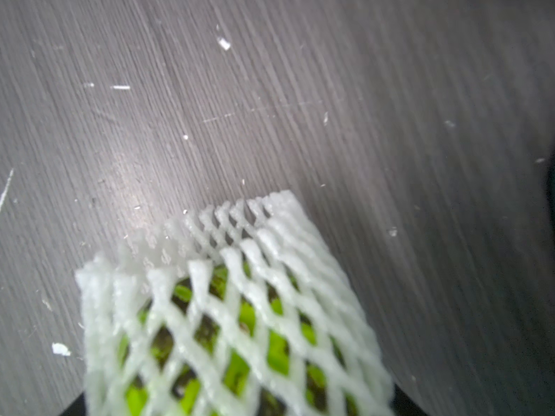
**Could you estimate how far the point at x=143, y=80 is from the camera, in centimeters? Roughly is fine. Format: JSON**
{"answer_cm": 11}

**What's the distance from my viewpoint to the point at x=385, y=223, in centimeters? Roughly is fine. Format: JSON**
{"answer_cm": 12}

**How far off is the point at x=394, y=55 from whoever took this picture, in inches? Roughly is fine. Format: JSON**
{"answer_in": 5}

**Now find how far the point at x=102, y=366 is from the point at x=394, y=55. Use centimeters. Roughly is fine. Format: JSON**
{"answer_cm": 16}

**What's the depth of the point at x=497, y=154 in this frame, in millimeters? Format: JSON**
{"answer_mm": 124}

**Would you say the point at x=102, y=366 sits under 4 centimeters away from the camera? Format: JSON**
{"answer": false}

